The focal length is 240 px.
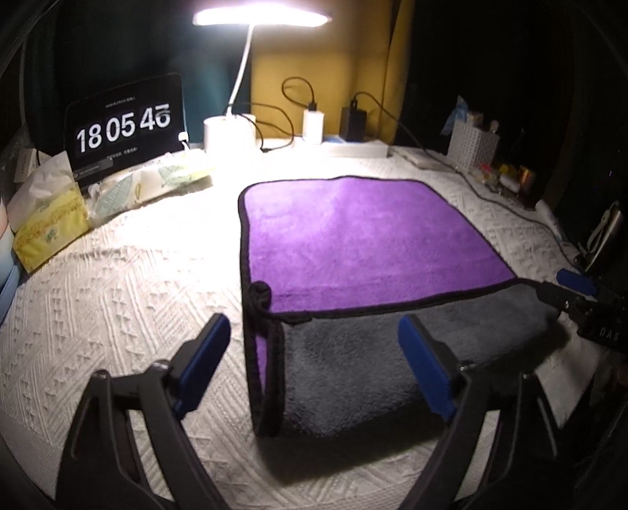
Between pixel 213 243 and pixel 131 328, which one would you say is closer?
pixel 131 328

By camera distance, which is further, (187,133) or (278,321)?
(187,133)

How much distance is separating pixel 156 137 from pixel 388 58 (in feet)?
1.504

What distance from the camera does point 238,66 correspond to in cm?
33.1

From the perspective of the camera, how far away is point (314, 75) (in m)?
0.365

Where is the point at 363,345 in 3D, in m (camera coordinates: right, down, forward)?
(0.033, 0.059, 0.144)

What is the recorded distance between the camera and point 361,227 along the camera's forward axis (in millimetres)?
250

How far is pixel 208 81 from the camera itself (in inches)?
12.89

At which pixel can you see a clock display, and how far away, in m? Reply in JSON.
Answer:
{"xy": [126, 126], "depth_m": 0.276}

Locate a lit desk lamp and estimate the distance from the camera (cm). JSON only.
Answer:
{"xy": [234, 121], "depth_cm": 34.1}

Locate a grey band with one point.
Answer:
(393,353)

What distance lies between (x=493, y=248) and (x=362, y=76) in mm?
393

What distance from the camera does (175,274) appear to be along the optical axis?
0.599 feet

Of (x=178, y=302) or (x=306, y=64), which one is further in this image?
(x=306, y=64)

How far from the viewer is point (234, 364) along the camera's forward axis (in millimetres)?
136

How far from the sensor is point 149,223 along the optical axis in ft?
0.745

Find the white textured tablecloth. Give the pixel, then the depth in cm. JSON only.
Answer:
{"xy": [118, 298], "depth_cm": 15.3}

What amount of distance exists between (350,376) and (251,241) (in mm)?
148

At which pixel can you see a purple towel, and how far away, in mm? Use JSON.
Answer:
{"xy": [361, 239], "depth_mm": 235}

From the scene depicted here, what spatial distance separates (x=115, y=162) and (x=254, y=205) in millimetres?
286

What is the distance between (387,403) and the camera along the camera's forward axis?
4.18 inches

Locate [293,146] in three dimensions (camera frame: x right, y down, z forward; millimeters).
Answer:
(-35, -196, 411)
